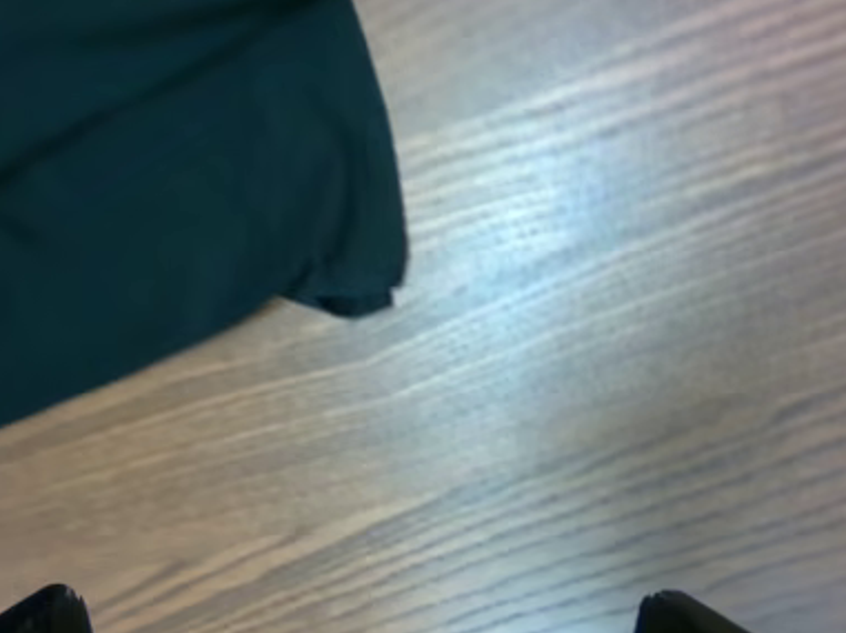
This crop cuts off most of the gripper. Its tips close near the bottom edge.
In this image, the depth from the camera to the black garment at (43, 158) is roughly 15.4 in.
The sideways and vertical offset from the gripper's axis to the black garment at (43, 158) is 6.9 in to the left and 0.4 in up.
